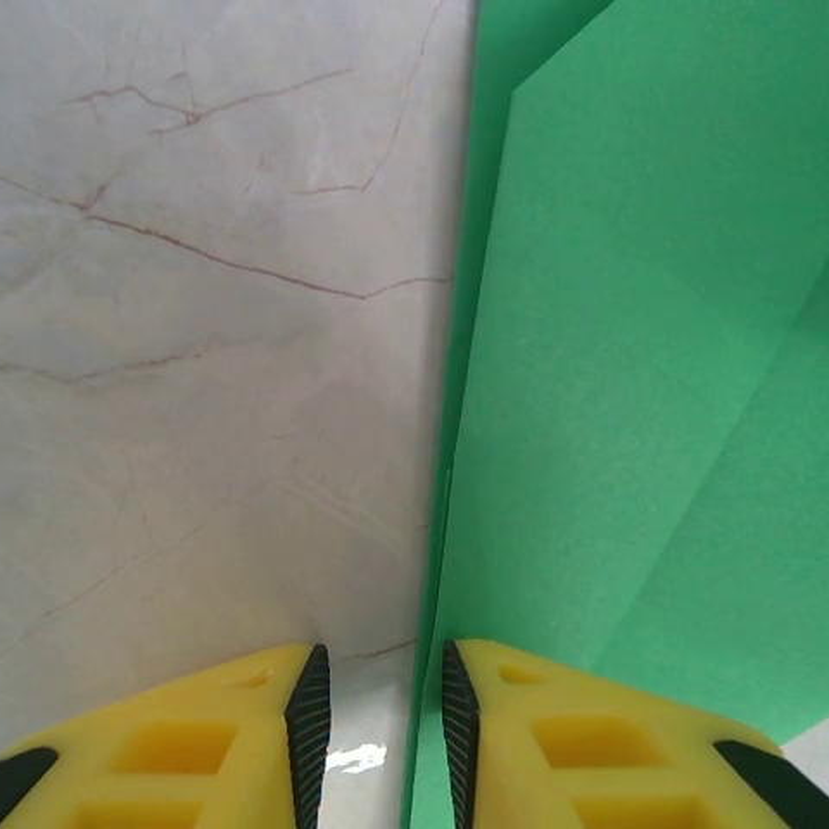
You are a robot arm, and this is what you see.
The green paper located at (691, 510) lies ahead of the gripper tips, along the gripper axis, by 18 millimetres.
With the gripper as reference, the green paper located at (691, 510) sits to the right.
